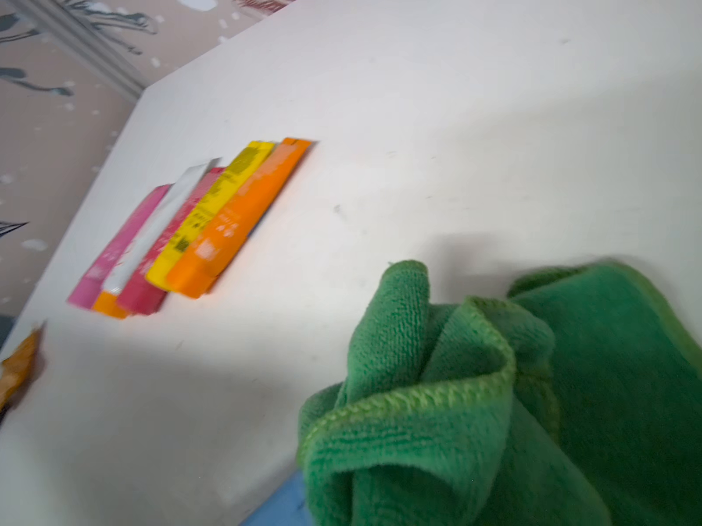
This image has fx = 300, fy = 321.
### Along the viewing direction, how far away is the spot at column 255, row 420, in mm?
172 mm

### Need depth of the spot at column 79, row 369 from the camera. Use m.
0.303 m

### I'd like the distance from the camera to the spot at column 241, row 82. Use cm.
33.6 cm

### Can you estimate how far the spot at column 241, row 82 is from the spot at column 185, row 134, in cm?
12.2 cm

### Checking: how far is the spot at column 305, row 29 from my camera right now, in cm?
26.8 cm

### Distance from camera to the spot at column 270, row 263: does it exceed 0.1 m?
Yep

